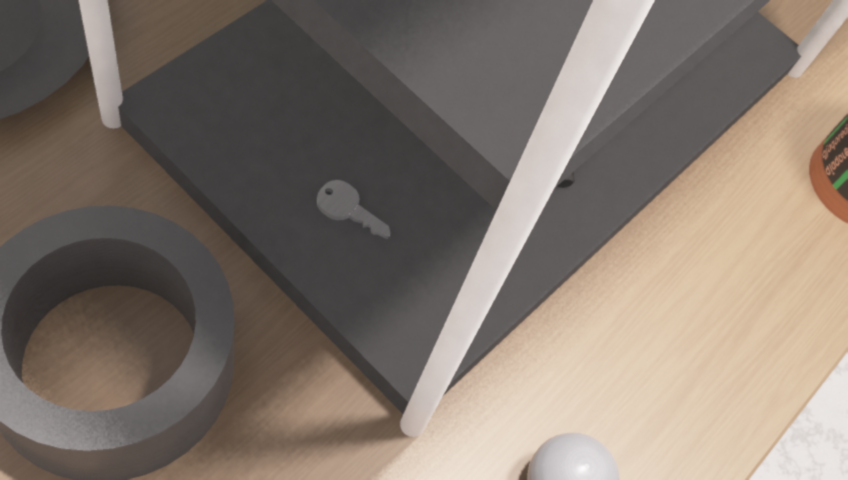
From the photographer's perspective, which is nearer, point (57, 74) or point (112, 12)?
point (57, 74)

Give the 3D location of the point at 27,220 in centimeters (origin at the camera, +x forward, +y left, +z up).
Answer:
(49.4, 18.6, 0.9)

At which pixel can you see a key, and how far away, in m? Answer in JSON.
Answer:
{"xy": [348, 207], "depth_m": 0.501}

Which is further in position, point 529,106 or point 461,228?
point 461,228

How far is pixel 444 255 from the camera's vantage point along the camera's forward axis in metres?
0.50

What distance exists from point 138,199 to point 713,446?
299 mm

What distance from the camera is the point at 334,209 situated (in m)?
0.50

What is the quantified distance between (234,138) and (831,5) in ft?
1.07

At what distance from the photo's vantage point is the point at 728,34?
1.163ft

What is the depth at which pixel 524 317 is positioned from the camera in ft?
1.65

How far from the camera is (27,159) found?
20.03 inches

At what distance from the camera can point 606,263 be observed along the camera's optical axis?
534 millimetres

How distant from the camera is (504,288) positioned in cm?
49.9

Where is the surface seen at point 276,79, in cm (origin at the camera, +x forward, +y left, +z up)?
(53.3, 7.5, 8.1)

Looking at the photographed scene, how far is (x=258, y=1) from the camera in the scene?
57.5 centimetres

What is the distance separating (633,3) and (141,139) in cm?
35.1

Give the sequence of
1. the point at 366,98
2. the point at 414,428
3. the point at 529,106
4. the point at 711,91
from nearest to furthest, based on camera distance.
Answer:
the point at 529,106, the point at 414,428, the point at 366,98, the point at 711,91

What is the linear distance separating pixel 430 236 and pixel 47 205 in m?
0.18
